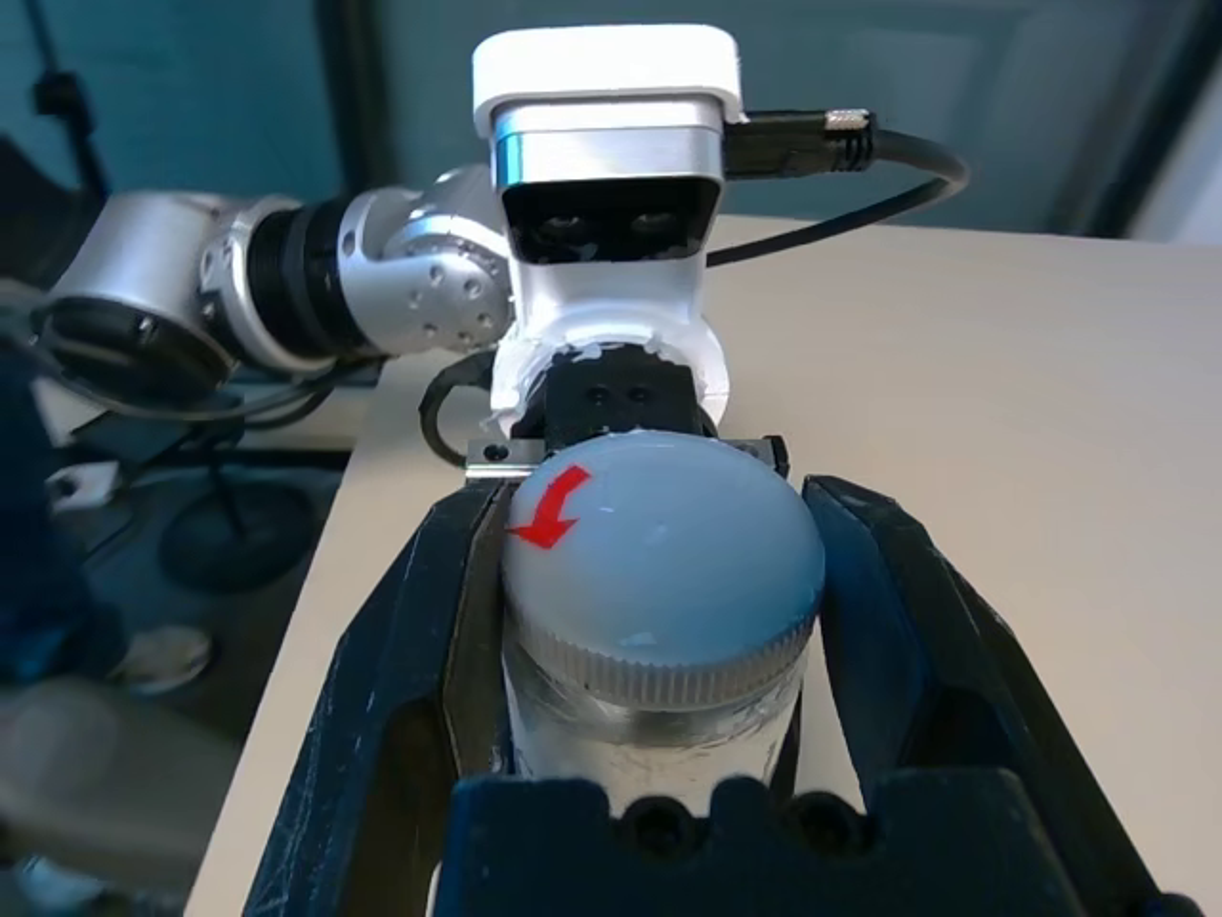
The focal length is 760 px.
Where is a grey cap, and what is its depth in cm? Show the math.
Position in the image: (663, 554)
Opposite edges: (505, 571), (823, 571)
Span in the image = 823 − 505 = 318 px
Real span ≈ 4.8 cm
Distance = focal length × real span / span in the image = 760 × 4.8 / 318 = 11.5 cm
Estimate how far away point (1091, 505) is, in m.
0.430
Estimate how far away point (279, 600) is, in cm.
119.6
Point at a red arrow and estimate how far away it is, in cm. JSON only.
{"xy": [545, 530], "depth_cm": 12.0}
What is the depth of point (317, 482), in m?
1.400
